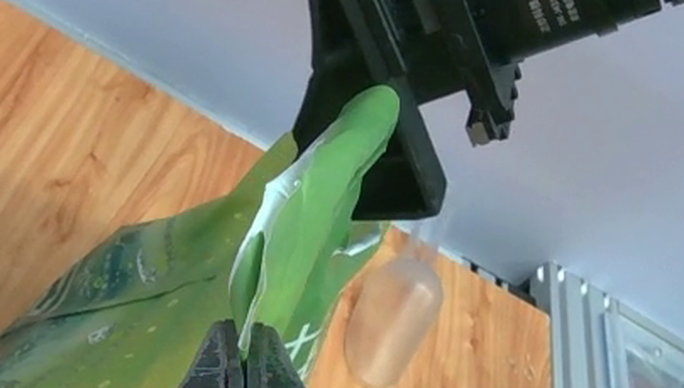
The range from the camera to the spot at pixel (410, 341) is 58.2 cm.
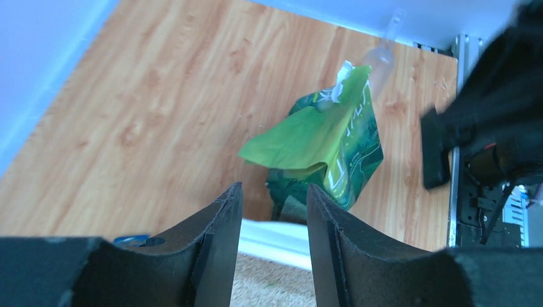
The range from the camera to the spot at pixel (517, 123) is 20.2 cm.
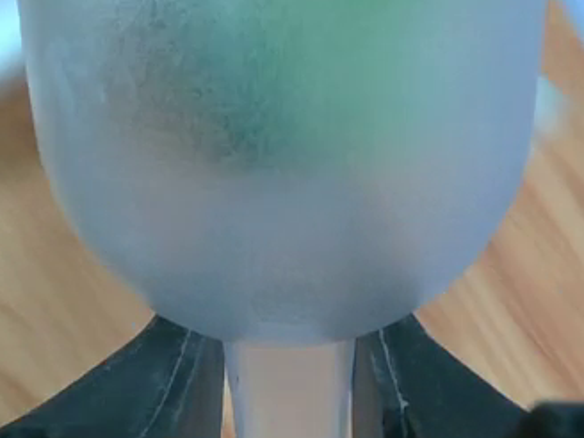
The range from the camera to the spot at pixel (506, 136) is 9.1 cm.
